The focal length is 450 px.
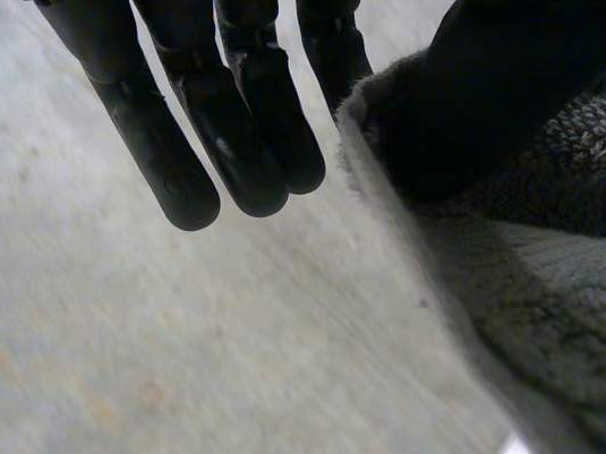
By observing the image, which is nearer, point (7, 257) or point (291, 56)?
point (7, 257)

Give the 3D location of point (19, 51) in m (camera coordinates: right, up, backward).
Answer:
(-0.457, 0.284, -0.716)

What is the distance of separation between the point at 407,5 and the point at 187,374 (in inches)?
30.49

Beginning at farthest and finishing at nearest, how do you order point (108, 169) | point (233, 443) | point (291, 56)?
point (291, 56) → point (108, 169) → point (233, 443)

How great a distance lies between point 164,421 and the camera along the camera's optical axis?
57.6cm

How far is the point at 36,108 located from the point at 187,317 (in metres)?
0.41

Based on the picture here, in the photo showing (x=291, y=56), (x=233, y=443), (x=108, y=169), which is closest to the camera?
(x=233, y=443)

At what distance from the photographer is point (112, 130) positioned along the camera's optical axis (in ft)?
2.27

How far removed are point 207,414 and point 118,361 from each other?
0.14 meters

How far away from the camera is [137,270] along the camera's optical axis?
632mm

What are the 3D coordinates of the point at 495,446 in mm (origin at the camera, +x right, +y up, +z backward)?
(270, -309, -618)

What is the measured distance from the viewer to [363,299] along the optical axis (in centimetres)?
66.1

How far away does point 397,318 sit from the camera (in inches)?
25.92

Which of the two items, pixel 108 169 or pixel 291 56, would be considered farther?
pixel 291 56

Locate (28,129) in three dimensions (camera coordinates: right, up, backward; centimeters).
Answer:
(-41.6, 14.8, -67.6)

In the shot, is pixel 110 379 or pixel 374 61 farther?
pixel 374 61

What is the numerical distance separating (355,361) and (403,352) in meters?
0.07

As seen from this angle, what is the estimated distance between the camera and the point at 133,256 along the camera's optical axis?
2.091ft

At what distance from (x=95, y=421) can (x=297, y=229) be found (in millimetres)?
370

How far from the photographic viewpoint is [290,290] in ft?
2.14

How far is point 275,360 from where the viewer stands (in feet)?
2.02

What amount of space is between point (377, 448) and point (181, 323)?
316 millimetres

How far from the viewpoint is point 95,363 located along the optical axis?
587 mm
